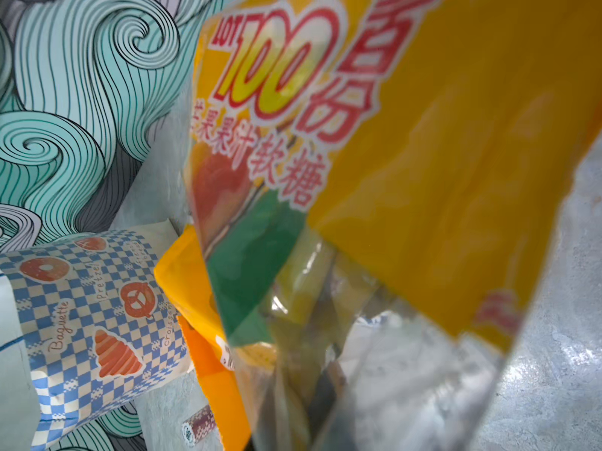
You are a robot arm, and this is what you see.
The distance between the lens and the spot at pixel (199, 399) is fifty-three centimetres.
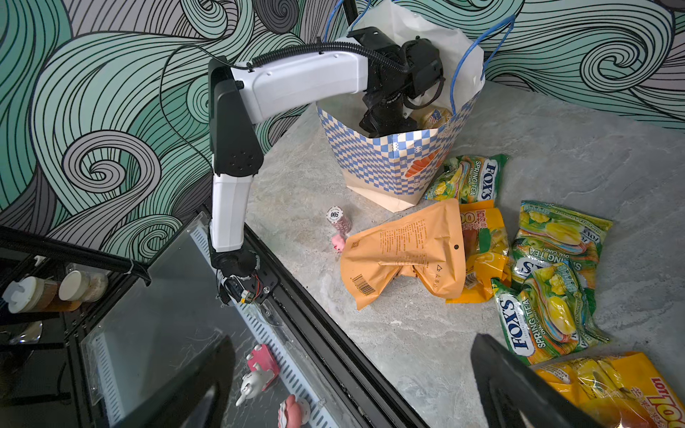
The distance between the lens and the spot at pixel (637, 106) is fifty centimetres.
